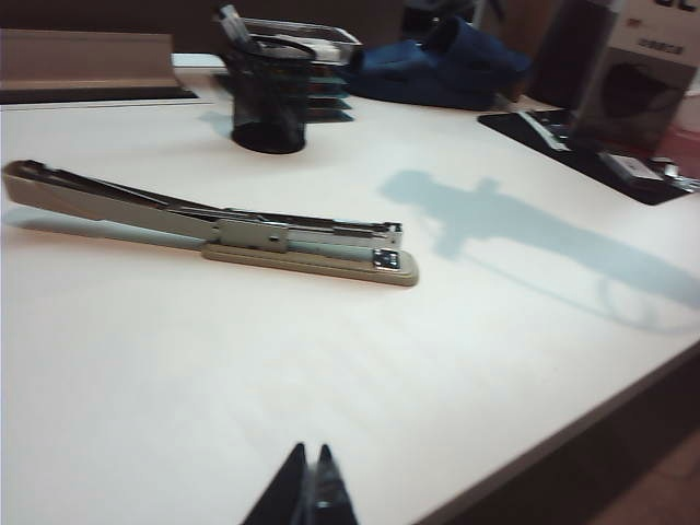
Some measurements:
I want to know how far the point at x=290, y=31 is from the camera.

Around 683 millimetres.

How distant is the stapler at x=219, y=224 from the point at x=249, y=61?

They're about 218 millimetres apart.

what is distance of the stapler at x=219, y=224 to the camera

The depth is 355 millimetres.

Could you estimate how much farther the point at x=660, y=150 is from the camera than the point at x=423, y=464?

It's 494 millimetres deeper.

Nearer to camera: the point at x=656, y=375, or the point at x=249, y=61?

The point at x=656, y=375.

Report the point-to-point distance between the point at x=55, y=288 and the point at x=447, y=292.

Roughly 265 millimetres in a straight line.

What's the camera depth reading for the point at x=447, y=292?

Its depth is about 375 millimetres.

